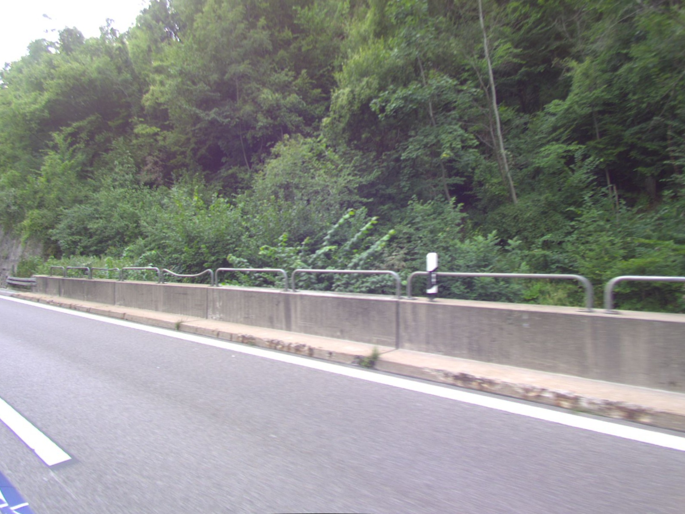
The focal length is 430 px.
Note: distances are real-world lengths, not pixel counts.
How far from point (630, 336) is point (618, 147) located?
19.7 m

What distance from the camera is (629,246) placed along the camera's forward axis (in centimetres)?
1579

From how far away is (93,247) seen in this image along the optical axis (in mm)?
21626

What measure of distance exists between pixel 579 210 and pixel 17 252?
28.7 meters

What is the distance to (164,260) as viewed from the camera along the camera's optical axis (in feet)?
59.6

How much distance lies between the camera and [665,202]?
1961 cm

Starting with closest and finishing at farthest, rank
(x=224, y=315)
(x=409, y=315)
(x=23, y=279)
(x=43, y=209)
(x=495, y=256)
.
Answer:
(x=409, y=315)
(x=224, y=315)
(x=495, y=256)
(x=23, y=279)
(x=43, y=209)

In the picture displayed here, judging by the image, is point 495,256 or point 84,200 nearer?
point 495,256

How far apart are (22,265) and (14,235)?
558 centimetres

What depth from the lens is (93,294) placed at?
535 inches

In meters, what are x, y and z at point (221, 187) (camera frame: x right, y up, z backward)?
(-6.85, 3.79, -23.78)

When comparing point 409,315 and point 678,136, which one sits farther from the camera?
point 678,136

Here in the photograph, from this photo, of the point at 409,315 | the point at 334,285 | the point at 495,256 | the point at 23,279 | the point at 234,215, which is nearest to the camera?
the point at 409,315

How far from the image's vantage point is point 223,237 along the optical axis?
14942 millimetres

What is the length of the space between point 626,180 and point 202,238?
894 inches

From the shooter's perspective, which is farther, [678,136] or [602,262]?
[678,136]

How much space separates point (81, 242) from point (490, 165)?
20.6 meters

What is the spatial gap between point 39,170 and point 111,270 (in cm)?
1761

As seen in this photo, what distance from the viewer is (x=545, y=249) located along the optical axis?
1849 centimetres

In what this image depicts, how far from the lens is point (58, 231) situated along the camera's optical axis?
21.6 metres

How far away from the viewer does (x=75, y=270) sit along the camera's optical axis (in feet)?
55.3

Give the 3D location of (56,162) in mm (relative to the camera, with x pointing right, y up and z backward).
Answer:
(-16184, 5199, -23489)

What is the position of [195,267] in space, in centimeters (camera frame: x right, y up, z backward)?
(-590, -39, -1691)
